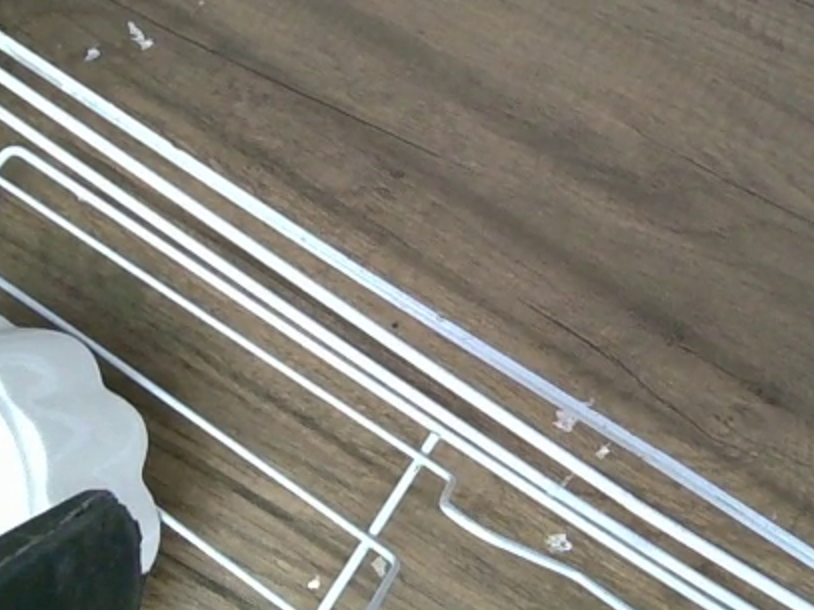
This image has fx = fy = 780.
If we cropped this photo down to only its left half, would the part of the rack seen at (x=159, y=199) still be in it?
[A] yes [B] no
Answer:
[A] yes
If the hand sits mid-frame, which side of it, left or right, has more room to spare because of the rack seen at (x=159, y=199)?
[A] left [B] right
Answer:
[B] right
